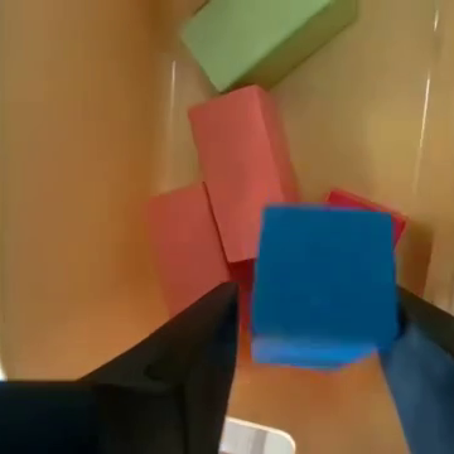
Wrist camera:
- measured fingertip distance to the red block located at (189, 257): 0.064 m
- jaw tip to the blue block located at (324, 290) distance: 0.028 m
